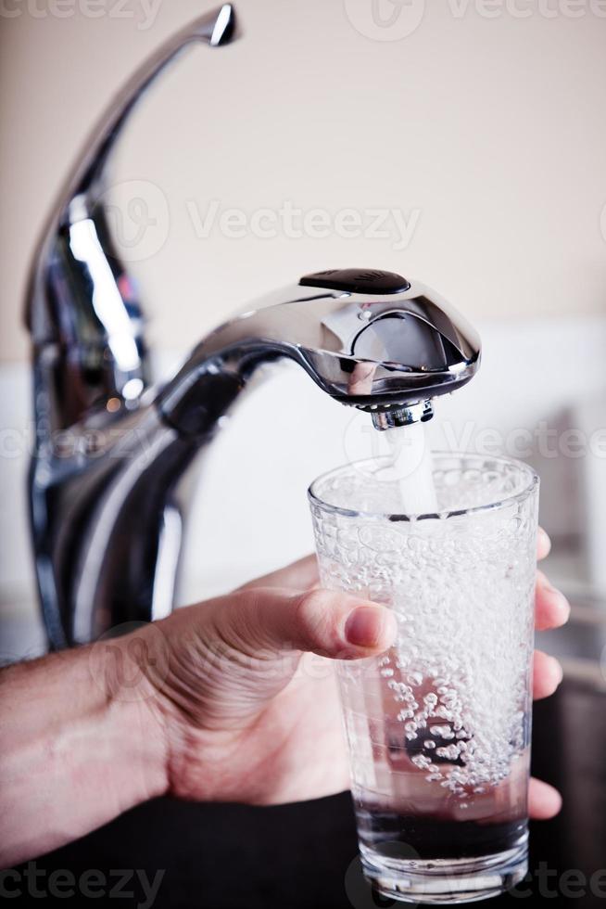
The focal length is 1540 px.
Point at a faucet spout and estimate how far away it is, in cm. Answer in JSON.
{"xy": [167, 426], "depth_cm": 57.0}
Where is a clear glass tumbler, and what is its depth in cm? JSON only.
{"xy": [438, 670], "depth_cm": 46.2}
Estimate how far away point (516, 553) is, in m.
0.467
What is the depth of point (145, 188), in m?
0.782
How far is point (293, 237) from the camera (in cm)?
78.8
